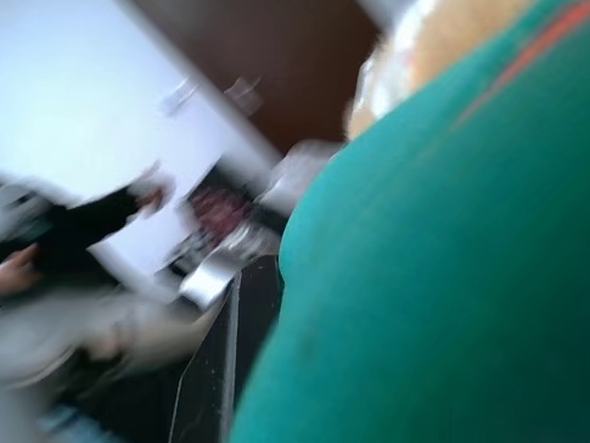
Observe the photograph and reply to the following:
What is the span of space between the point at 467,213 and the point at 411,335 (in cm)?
1.7

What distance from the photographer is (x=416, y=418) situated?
0.193ft

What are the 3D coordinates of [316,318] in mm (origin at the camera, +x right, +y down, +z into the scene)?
(3, 13, 66)

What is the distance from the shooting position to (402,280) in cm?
6.3

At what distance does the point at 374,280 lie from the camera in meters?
0.065

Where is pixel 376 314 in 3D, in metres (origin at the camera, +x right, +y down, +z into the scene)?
(0.010, 0.012, 0.063)

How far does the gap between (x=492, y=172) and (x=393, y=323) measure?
22 mm

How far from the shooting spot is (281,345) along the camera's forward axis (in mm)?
68

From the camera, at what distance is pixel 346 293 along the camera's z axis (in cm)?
6.6

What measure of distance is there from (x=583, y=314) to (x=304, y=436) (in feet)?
0.119

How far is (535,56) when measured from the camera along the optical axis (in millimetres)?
63

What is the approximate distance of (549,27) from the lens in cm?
6.6

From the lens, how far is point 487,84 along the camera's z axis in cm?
6.6

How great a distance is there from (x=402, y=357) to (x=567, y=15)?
1.95 inches

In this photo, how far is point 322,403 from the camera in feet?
0.201

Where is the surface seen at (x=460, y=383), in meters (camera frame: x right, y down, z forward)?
(0.020, 0.020, 0.059)
